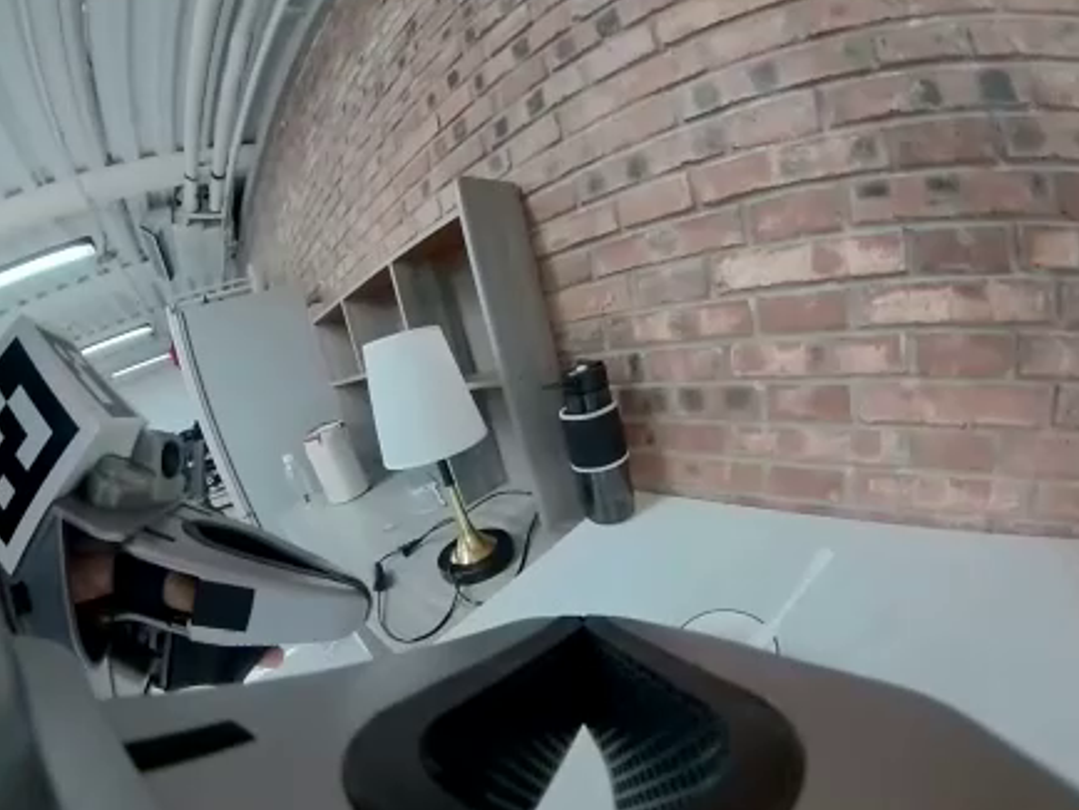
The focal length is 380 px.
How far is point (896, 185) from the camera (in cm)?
28.3
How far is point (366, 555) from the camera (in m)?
0.685
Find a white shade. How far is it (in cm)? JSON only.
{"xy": [426, 416], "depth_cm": 46.8}
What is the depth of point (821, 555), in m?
0.414
